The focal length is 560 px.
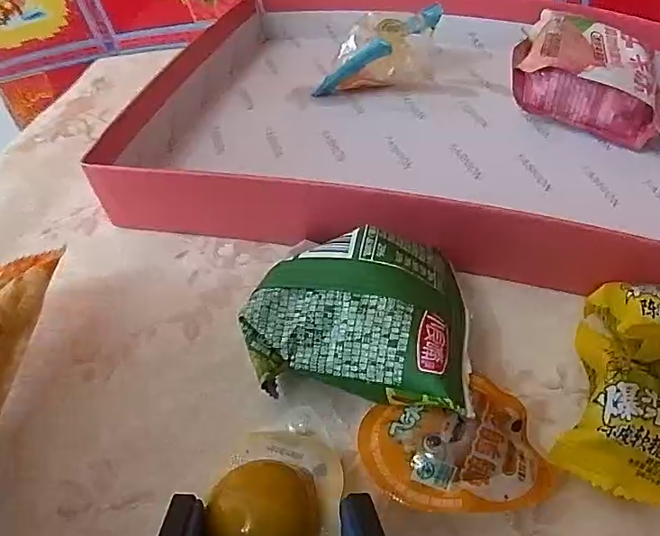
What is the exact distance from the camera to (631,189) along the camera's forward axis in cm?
19.2

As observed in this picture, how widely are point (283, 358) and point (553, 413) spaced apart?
74mm

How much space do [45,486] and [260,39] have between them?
265mm

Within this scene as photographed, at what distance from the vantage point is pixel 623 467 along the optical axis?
11.1 centimetres

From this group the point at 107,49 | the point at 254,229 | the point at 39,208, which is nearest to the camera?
the point at 254,229

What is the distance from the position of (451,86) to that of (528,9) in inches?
2.72

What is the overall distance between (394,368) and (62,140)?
9.36 inches

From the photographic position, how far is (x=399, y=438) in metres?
0.122

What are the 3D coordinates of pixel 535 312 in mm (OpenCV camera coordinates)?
(62, 12, 159)

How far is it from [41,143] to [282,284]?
0.690ft

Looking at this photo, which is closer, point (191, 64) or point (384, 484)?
point (384, 484)

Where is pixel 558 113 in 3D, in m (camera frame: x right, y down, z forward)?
(0.097, -0.068, 0.215)

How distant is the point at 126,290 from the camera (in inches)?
7.38

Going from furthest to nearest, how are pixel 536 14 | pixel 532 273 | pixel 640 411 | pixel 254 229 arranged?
pixel 536 14 → pixel 254 229 → pixel 532 273 → pixel 640 411

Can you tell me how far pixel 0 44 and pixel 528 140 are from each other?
0.397 metres

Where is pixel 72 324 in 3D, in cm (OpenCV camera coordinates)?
(-9.0, 1.8, 17.9)

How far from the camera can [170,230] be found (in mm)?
203

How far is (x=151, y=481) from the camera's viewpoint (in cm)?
13.5

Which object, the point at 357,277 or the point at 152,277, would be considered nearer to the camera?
the point at 357,277

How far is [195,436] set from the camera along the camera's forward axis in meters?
0.144

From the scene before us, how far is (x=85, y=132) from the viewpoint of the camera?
27.5 cm

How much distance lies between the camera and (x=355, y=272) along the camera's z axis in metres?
0.136

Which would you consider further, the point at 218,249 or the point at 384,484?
the point at 218,249
